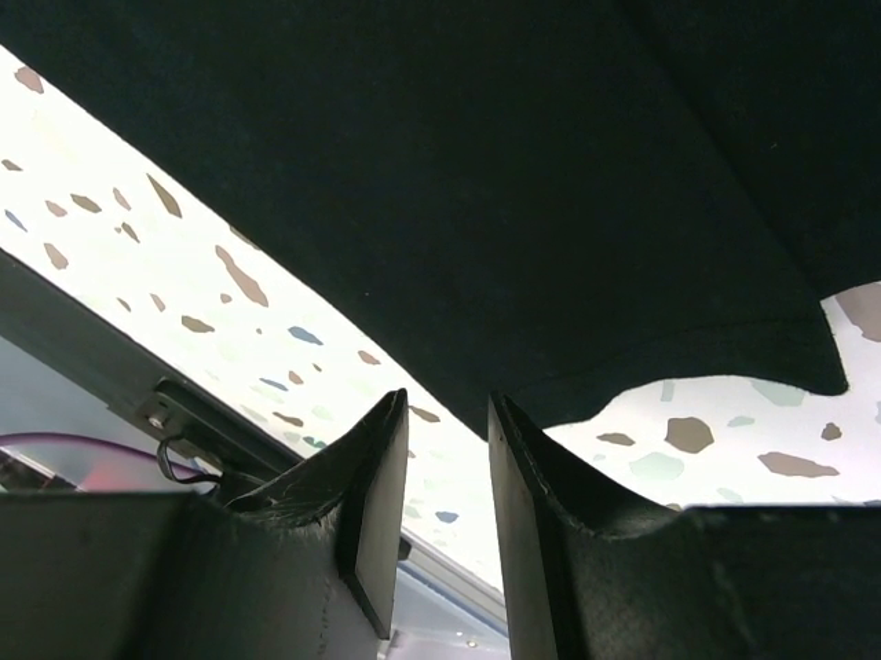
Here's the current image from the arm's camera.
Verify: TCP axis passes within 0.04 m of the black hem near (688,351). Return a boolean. false
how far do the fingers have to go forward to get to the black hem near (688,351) 0.011 m
